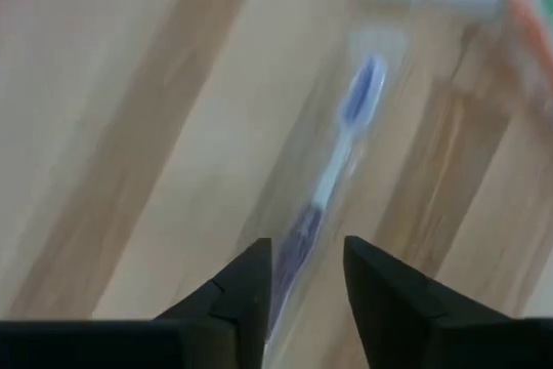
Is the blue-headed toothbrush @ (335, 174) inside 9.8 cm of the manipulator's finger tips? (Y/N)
Y
